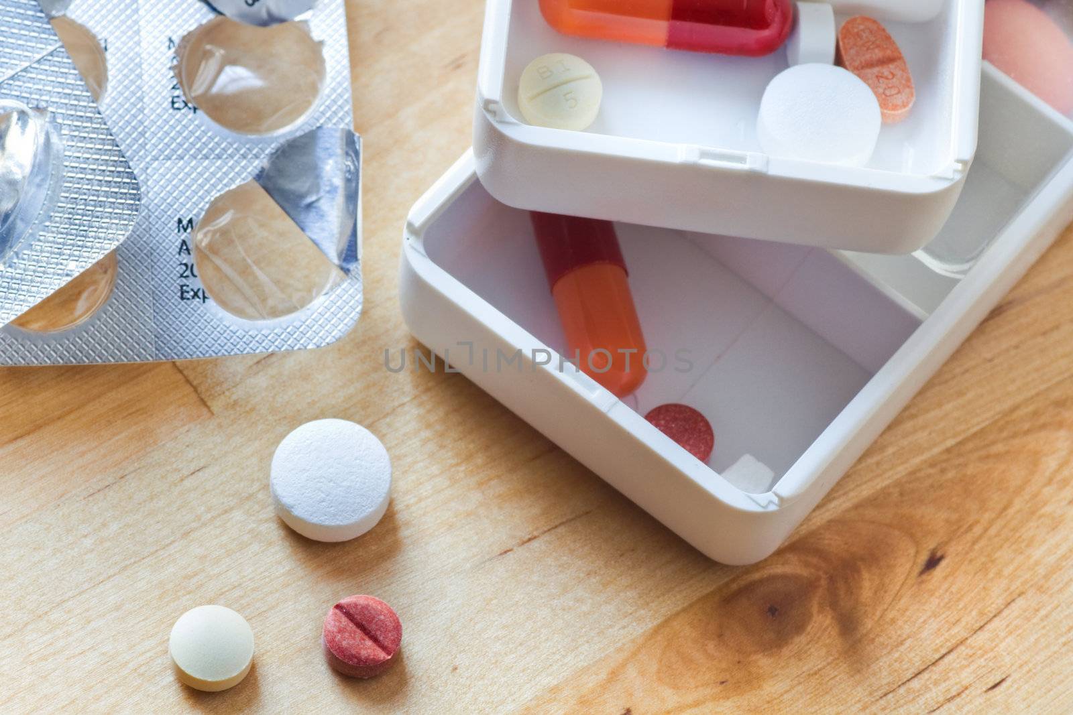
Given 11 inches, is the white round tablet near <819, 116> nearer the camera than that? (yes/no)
yes
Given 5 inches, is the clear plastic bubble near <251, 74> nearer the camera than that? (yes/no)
no
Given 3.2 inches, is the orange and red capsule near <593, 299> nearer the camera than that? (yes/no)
no
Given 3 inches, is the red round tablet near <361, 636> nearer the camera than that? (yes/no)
no
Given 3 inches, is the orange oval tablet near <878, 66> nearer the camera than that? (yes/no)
no
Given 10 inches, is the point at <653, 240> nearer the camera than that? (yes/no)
yes
